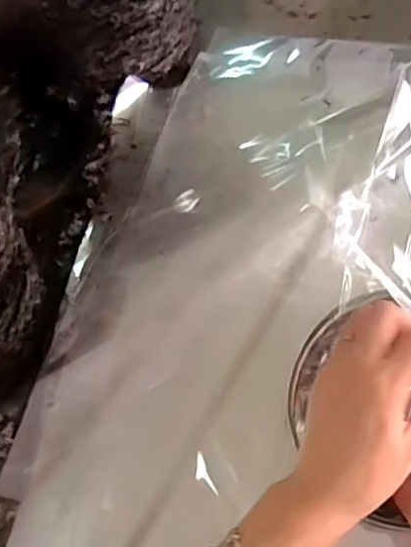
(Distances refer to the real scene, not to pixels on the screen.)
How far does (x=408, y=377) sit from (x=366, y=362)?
2.6cm

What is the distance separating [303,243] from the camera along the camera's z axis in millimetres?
527

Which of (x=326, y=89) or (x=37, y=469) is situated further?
(x=326, y=89)

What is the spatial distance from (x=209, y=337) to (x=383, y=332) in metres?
0.185

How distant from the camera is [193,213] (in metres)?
0.563

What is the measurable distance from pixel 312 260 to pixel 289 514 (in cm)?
24.8

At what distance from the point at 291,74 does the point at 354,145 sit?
0.410 feet

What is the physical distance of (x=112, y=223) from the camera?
1.901 ft

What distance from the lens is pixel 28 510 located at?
0.464m

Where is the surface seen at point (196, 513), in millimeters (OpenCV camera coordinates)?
(-8, 193, 455)

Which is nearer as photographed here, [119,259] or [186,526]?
[186,526]

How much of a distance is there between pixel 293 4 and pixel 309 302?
14.84 inches

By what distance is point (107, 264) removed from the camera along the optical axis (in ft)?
1.792

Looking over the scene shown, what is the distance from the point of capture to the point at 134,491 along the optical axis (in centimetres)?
46.6

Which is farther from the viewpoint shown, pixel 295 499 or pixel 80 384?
pixel 80 384

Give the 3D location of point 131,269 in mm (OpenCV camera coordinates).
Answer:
(-62, -1, 540)

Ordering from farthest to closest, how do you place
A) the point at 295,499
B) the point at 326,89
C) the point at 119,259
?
the point at 326,89
the point at 119,259
the point at 295,499

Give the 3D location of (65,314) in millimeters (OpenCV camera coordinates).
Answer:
(-117, 39, 526)

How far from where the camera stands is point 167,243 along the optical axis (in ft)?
1.807

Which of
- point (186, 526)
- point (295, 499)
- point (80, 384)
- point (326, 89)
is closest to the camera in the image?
point (295, 499)

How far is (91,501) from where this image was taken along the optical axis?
1.527 ft

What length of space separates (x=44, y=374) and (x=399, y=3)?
544mm

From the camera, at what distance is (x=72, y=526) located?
1.507 ft
